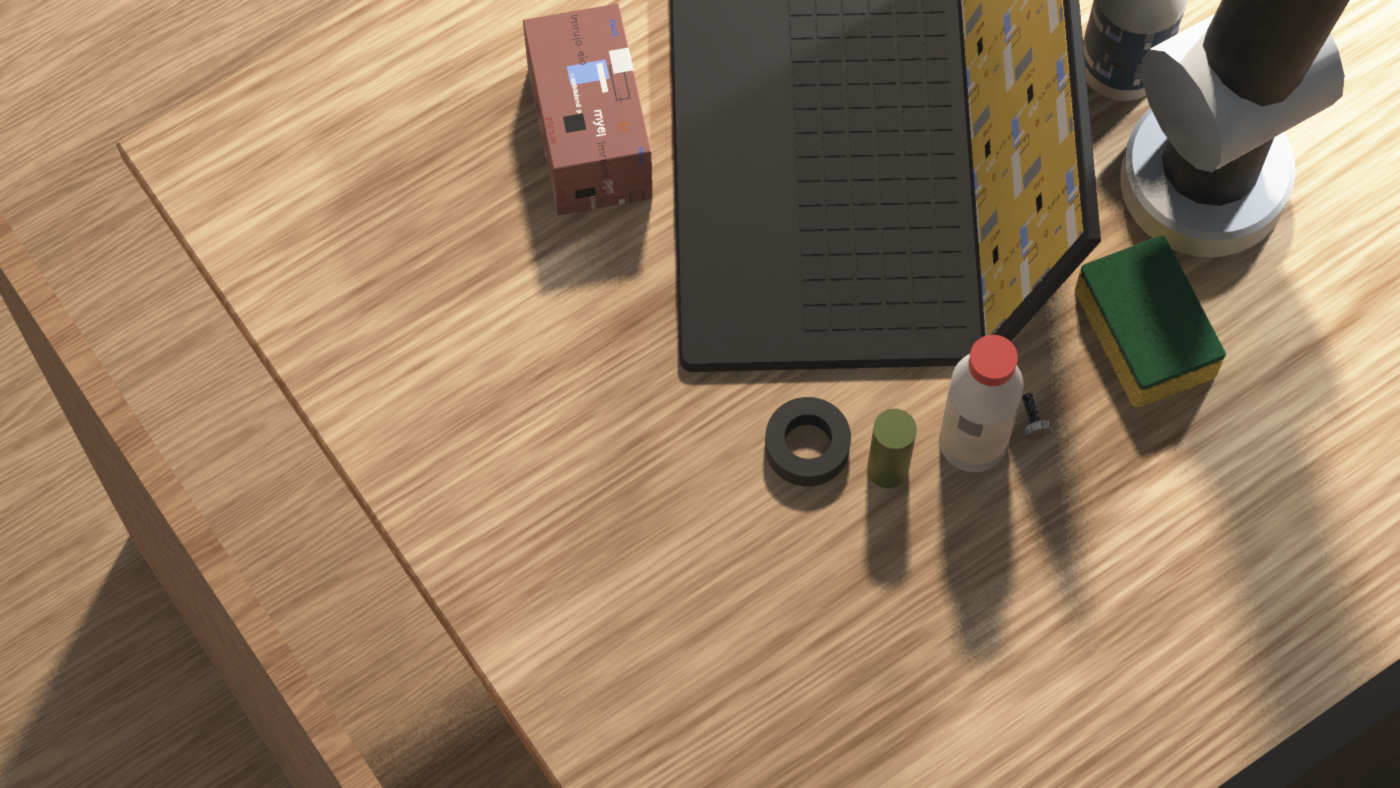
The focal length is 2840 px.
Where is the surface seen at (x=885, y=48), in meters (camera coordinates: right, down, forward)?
(0.132, -0.246, 2.023)

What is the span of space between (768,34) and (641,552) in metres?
0.398

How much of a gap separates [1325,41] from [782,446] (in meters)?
0.440

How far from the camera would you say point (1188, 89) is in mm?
1818

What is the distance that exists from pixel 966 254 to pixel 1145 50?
186 millimetres

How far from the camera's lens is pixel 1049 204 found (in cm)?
183.2

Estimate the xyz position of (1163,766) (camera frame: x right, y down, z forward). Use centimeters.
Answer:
(29.9, 24.1, 183.4)

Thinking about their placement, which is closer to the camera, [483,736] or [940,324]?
[940,324]

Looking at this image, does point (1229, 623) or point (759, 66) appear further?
point (759, 66)

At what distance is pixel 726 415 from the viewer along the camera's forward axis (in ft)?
6.325

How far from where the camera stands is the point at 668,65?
2.032 metres

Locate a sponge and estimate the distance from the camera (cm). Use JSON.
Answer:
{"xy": [1149, 321], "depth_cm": 191.3}

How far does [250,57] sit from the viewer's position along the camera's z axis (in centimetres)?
277.8

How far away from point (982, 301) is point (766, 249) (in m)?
0.153

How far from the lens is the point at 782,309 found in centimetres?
194.5

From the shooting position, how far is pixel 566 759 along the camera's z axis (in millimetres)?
1835

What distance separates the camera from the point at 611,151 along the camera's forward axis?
1925 millimetres

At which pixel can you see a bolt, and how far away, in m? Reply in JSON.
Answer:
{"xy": [1035, 421], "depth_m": 1.913}
